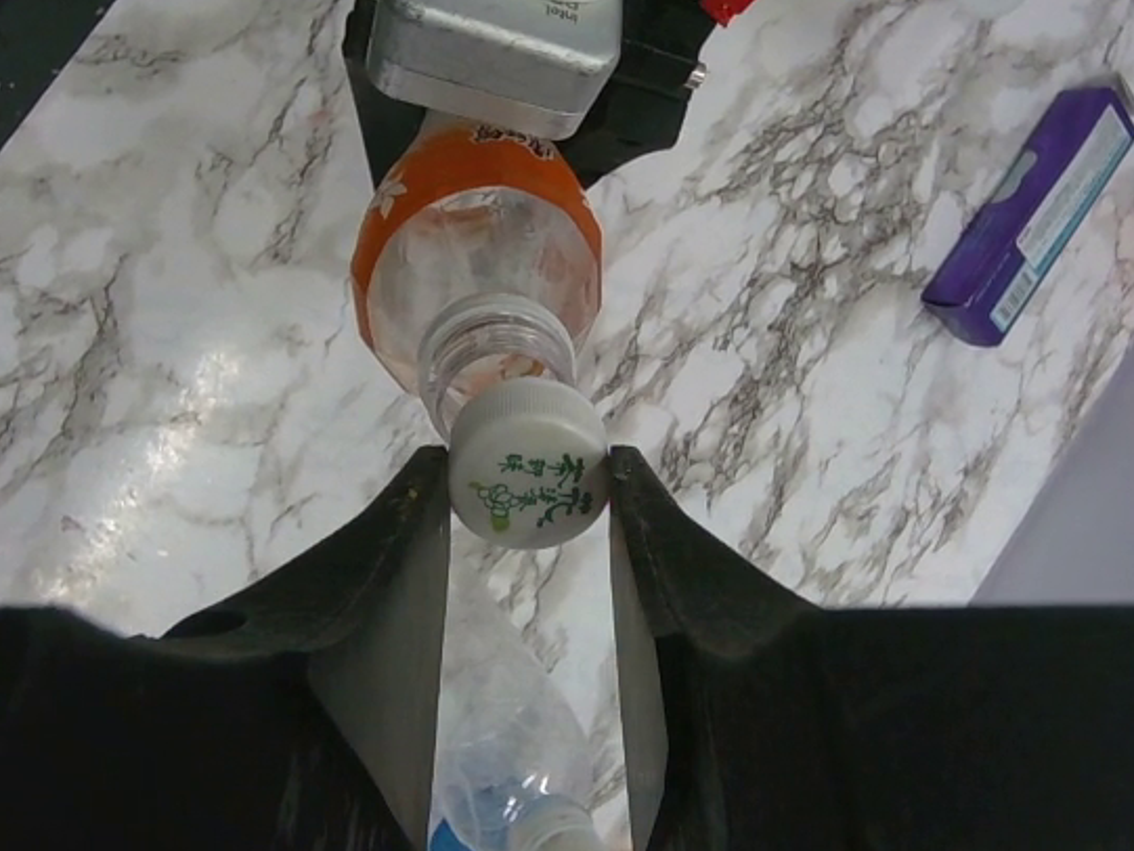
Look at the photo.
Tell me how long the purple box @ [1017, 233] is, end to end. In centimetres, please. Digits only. 20.5
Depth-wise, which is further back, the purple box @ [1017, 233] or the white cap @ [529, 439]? purple box
